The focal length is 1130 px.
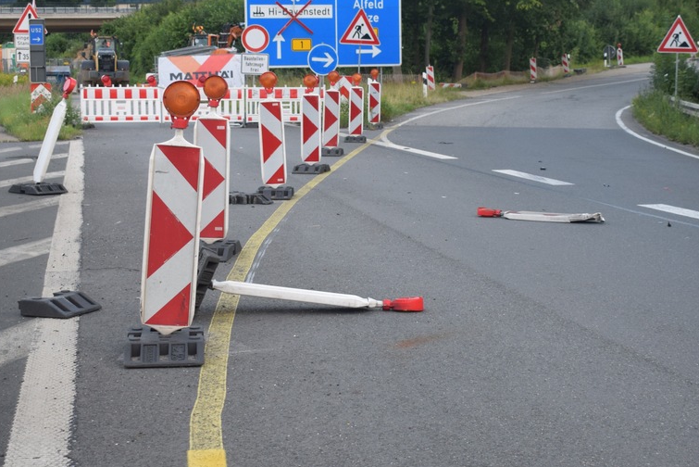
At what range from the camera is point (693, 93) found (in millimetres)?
28836

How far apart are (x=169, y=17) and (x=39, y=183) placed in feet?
198

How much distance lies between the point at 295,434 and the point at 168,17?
69.8m

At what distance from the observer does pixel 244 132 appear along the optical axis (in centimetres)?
2491

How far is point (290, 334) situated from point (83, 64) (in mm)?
53642

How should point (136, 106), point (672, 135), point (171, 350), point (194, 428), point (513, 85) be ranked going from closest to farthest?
point (194, 428)
point (171, 350)
point (672, 135)
point (136, 106)
point (513, 85)

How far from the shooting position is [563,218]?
10975mm

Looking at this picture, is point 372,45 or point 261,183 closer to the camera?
point 261,183

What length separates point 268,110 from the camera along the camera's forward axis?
41.9ft

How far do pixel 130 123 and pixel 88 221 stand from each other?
18263mm

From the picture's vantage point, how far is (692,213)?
456 inches

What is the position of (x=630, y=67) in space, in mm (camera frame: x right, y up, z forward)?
(17102, 10109, 68145)

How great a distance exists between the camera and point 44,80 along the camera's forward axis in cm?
3122

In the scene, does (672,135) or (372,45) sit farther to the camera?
(372,45)

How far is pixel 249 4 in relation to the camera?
36.5 m

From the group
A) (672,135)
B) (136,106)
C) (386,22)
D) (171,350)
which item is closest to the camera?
(171,350)

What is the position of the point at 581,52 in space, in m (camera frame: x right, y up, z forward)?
(14.88, 11.60, 71.95)

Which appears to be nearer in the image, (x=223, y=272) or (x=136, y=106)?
(x=223, y=272)

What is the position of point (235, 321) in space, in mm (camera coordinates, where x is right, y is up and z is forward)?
(-671, -522, 6754)

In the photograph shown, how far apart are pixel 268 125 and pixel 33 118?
13.5 m

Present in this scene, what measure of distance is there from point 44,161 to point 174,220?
25.2 feet

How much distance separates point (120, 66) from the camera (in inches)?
2257

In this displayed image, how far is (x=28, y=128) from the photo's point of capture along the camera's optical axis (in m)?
22.5
